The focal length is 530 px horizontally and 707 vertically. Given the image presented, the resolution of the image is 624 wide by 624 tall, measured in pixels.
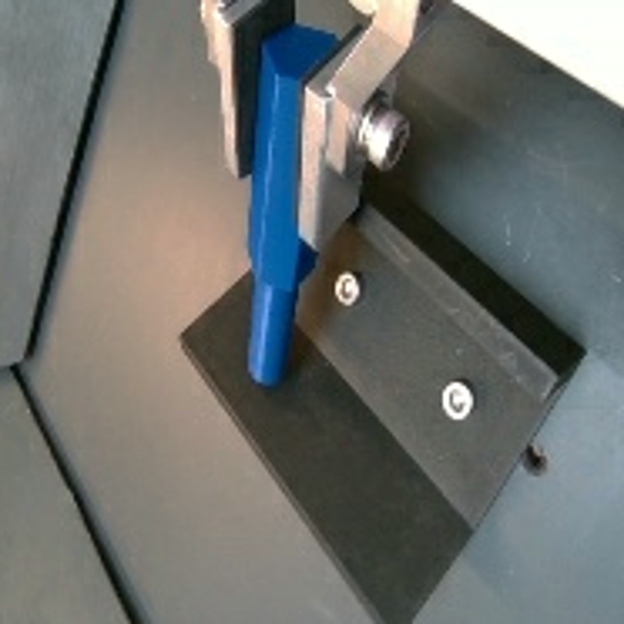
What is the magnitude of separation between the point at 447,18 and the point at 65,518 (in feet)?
0.989

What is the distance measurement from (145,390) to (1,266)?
0.429 ft

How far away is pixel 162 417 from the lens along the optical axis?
0.931 feet

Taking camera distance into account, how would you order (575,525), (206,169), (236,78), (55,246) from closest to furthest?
1. (236,78)
2. (575,525)
3. (206,169)
4. (55,246)

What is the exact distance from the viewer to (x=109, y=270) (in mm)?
306

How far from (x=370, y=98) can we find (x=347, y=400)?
0.116 meters

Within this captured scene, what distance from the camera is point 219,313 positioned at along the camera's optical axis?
0.224 m

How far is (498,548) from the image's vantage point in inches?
7.43

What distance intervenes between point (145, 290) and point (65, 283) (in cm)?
8.4

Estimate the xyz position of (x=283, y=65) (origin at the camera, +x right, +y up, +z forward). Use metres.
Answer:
(-0.007, 0.046, 0.129)

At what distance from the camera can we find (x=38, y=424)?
0.352 meters

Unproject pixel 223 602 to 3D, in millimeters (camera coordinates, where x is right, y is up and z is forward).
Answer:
(-45, -109, 263)

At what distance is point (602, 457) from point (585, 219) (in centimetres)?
5.5

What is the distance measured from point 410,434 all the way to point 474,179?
2.84 inches

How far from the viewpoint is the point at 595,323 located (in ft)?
0.557

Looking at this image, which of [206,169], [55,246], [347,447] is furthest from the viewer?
[55,246]

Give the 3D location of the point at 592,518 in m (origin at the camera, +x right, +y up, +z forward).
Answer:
(0.087, -0.048, 0.173)

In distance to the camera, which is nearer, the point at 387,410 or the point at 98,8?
the point at 387,410

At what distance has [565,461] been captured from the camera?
0.176m

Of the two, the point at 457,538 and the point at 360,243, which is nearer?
the point at 457,538

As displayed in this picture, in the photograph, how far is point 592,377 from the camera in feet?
0.561

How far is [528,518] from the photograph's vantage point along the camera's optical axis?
183 mm

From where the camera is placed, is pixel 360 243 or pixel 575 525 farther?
pixel 360 243
